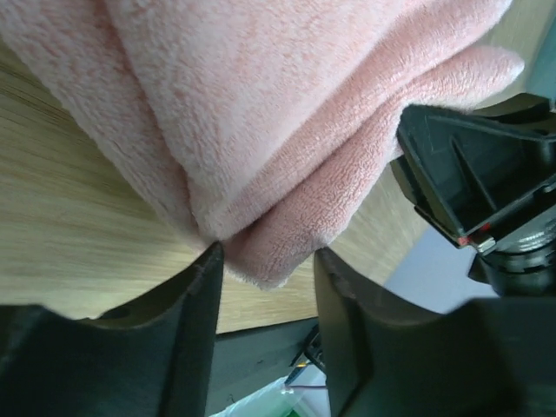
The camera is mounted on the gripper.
For the fingers to line up with the towel @ (246, 115), the hand should shift 0.3 in to the left.
Measured along the approach axis, the fingertips are short of the towel @ (246, 115) by 0.4 in.
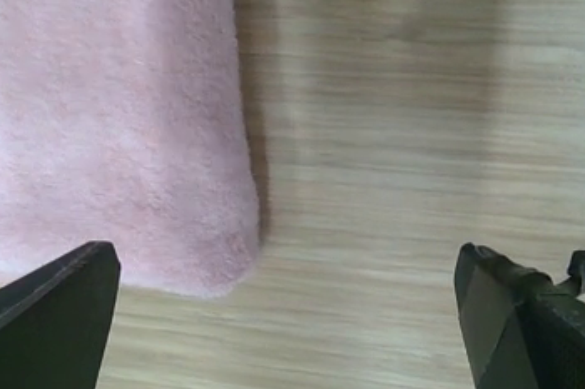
For the fingers to line up with the towel @ (0, 84), the hand should shift 3.2 in to the left.
Measured along the approach axis, the fingertips are short of the towel @ (0, 84) by 2.3 in.
